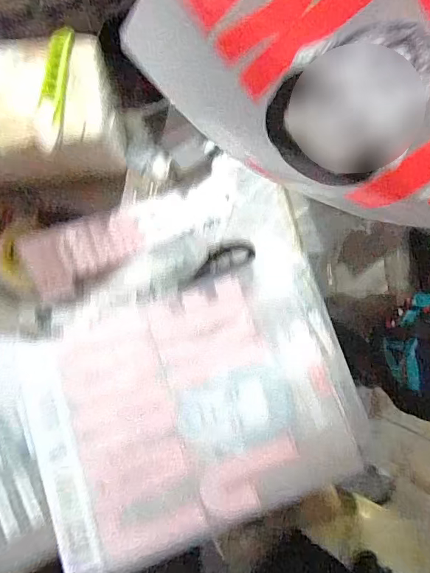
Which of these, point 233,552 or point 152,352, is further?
point 233,552

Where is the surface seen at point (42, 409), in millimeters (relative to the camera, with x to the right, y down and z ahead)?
(-209, 151, 591)

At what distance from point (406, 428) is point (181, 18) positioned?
1.207 m

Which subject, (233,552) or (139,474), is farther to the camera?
(233,552)

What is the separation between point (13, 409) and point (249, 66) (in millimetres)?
501

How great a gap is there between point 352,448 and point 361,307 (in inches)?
31.26

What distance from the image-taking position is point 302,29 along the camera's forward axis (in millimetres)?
293

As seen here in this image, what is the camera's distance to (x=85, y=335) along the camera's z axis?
23.57 inches

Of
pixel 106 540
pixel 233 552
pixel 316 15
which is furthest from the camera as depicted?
pixel 233 552

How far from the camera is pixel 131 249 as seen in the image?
0.606m

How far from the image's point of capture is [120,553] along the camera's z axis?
545 mm

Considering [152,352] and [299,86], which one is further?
[152,352]

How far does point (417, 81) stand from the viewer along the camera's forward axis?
0.898 ft

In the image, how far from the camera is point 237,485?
0.543 metres

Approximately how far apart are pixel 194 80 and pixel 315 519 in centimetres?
79.3

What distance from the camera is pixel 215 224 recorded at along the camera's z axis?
604mm

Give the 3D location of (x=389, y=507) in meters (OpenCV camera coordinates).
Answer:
(0.344, 0.421, 0.821)

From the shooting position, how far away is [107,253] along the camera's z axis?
23.66 inches

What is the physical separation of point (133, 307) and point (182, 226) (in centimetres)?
12.8

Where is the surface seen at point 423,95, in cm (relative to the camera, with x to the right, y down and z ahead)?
(14.7, -13.4, 27.6)

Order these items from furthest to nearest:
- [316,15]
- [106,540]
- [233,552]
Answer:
[233,552] > [106,540] > [316,15]

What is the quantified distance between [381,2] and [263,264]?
35.6 centimetres

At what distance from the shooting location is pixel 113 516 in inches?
21.93
